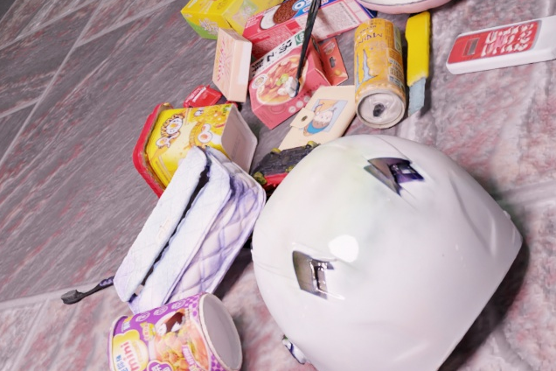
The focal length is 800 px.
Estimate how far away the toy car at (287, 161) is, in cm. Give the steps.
Endpoints: (265, 190), (314, 141)
Real span ≈ 7.9 cm
Span in the image = √((314 − 265)² + (190 − 141)²) = 69 px
Depth = focal length × real span ÷ span in the image = 800 × 7.9 ÷ 69 = 91.6 cm
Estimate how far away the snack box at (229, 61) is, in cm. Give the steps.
Endpoints: (236, 32), (227, 100)
Real span ≈ 10.0 cm
Span in the image = √((236 − 227)² + (100 − 32)²) = 69 px
Depth = focal length × real span ÷ span in the image = 800 × 10.0 ÷ 69 = 115.9 cm
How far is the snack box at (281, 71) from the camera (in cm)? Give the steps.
Endpoints: (250, 107), (338, 47)
Real span ≈ 14.3 cm
Span in the image = √((338 − 250)² + (107 − 47)²) = 107 px
Depth = focal length × real span ÷ span in the image = 800 × 14.3 ÷ 107 = 106.9 cm
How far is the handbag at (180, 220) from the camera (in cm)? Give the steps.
Endpoints: (227, 157), (135, 313)
Real span ≈ 20.4 cm
Span in the image = √((227 − 135)² + (313 − 157)²) = 181 px
Depth = focal length × real span ÷ span in the image = 800 × 20.4 ÷ 181 = 90.2 cm
